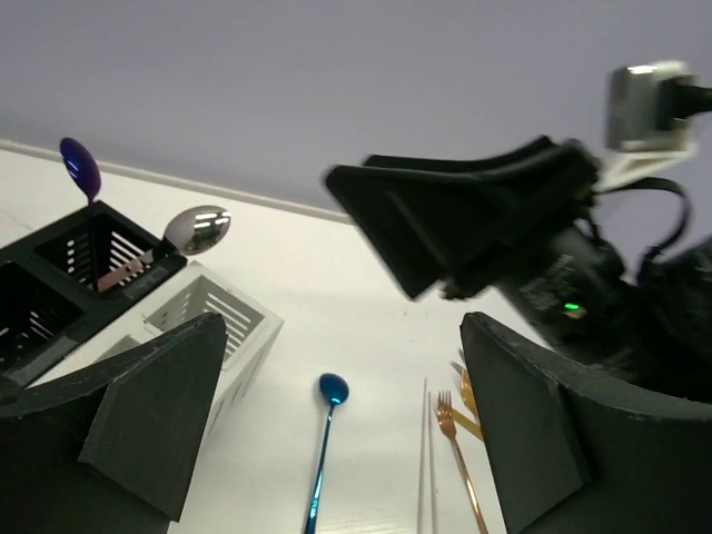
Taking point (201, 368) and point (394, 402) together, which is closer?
point (201, 368)

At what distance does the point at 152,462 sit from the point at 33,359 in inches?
10.90

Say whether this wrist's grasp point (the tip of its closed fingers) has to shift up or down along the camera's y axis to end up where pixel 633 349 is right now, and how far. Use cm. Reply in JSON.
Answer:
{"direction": "down", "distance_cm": 2.3}

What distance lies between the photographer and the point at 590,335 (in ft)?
0.737

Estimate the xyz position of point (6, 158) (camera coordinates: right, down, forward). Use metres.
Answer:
(-0.466, -0.152, 0.568)

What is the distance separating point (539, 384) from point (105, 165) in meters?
0.723

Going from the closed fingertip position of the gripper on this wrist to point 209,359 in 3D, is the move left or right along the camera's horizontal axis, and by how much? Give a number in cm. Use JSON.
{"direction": "left", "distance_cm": 4.0}

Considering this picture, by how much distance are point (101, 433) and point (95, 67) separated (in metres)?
0.634

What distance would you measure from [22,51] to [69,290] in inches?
15.04

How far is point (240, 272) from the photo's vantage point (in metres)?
0.609

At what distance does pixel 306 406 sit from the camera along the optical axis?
1.686 feet

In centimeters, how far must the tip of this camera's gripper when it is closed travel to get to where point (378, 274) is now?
58.5

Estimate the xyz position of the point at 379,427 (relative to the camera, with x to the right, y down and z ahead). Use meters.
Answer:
(0.026, 0.191, 0.537)

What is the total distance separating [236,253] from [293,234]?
0.113 m

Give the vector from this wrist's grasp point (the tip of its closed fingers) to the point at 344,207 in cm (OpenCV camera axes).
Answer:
(-0.2, -5.0, 7.1)

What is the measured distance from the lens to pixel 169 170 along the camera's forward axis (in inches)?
27.12

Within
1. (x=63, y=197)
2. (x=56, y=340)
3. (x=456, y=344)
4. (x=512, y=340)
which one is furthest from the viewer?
(x=456, y=344)

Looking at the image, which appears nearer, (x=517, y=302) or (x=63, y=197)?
(x=517, y=302)

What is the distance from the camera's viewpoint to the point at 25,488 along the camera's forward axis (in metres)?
0.063

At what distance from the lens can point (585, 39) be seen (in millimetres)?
641

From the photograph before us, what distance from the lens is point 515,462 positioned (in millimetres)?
102

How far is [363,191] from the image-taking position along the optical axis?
0.214 m

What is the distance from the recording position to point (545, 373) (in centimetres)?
8.9

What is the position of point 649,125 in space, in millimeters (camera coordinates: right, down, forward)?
(134, -69, 199)

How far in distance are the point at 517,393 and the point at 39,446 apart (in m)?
0.091

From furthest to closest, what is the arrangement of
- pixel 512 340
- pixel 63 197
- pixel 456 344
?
pixel 456 344 > pixel 63 197 > pixel 512 340
